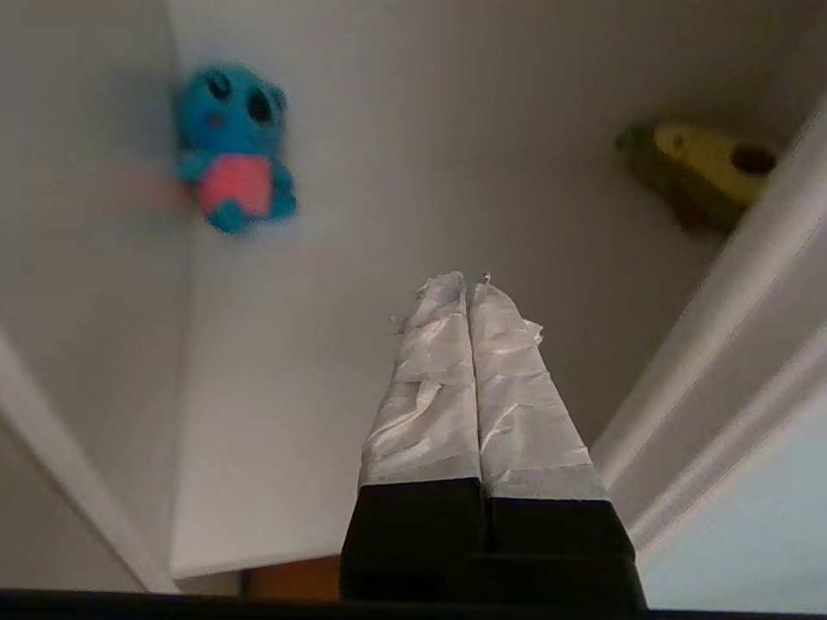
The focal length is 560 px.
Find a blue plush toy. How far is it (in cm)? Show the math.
Pixel: (235, 146)
Edge pixels: (223, 63), (241, 233)
Span in pixels = √((241 - 223)² + (233 - 63)²) = 171 px
Real span ≈ 21.1 cm
Distance = focal length · real span / span in pixels = 560 · 21.1 / 171 = 69.1 cm
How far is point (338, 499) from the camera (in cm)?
44.8
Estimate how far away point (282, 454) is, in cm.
47.7
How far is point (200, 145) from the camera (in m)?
0.683
